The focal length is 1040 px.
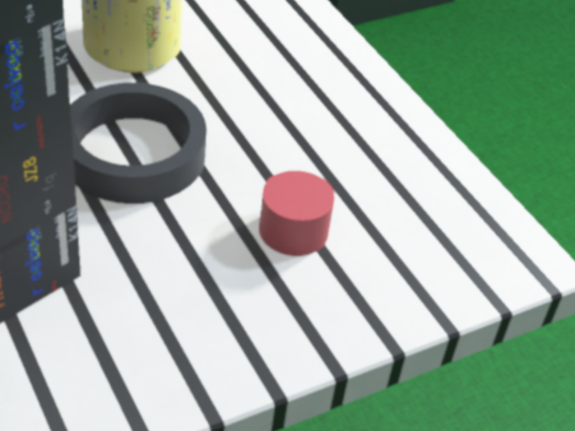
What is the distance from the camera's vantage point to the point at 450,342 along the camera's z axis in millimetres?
626

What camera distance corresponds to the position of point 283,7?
857 millimetres

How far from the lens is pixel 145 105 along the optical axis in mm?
729

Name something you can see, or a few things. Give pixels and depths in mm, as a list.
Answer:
- cylinder [296,213]: 638 mm

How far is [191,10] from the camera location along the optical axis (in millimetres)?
841

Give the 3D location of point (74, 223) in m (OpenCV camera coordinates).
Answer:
(-0.122, 0.005, 0.593)

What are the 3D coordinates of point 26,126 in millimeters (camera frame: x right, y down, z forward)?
(-132, -45, 520)

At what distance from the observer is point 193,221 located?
670mm

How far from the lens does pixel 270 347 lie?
60.3 centimetres

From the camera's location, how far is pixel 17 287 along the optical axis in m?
0.588

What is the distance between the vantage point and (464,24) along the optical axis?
2493 millimetres
